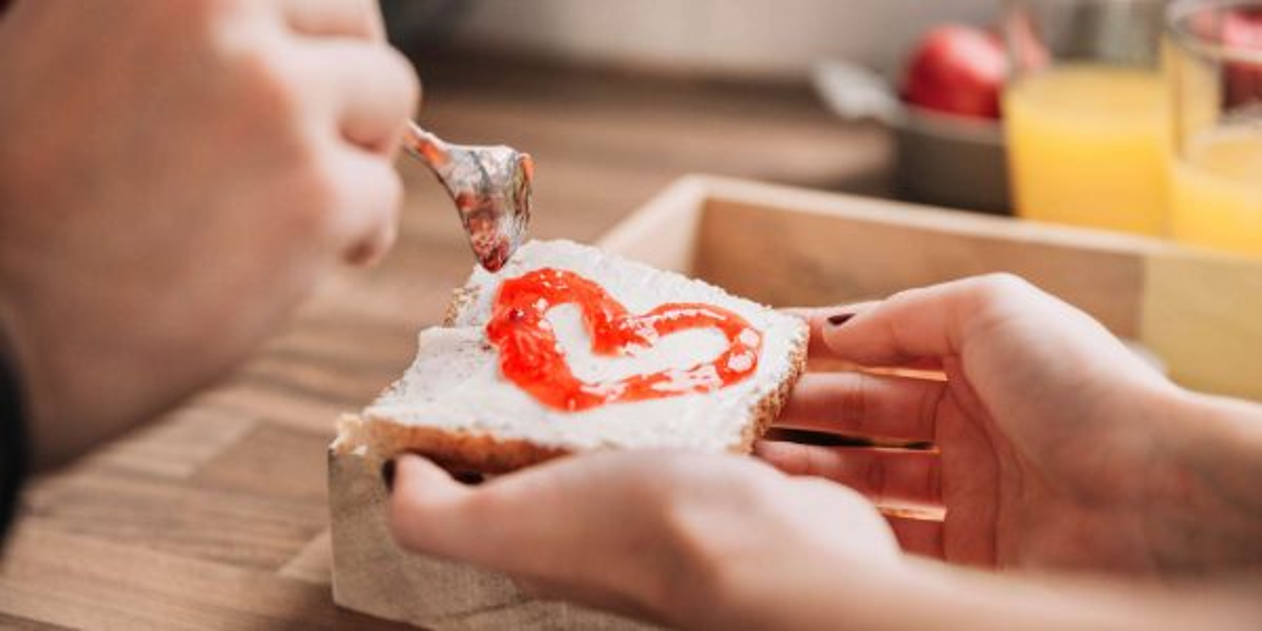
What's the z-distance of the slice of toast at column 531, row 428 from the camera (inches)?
It's roughly 22.4 in from the lens.

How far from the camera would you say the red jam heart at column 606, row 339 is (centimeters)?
The depth is 60.0 cm.

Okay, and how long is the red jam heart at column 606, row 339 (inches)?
It measures roughly 3.0 in.

